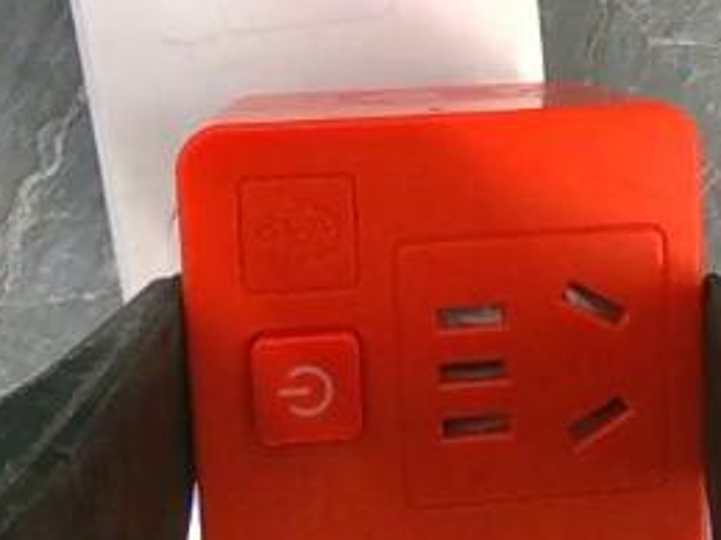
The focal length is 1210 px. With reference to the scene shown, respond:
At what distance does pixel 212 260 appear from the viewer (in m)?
0.133

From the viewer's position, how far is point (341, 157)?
0.130m

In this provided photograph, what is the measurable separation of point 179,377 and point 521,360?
37mm

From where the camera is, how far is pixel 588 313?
5.23 inches

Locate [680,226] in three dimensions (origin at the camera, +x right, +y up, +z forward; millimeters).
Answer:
(36, 5, 131)

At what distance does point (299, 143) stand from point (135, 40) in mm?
82

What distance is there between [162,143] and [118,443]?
0.345 feet

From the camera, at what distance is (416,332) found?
13.3 centimetres

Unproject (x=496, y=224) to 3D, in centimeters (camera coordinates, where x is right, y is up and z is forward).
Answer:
(1.5, 0.5, 13.1)

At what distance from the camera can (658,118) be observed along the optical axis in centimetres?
12.9

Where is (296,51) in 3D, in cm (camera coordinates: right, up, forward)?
(-1.1, 3.7, 20.3)

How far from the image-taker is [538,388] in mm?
135

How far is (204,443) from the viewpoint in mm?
137

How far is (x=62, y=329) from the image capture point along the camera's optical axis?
25.0cm

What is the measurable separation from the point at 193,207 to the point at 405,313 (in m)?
0.026

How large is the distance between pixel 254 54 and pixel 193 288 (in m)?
0.080

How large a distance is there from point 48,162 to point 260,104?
0.087 m

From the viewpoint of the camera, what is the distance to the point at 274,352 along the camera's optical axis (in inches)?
5.24
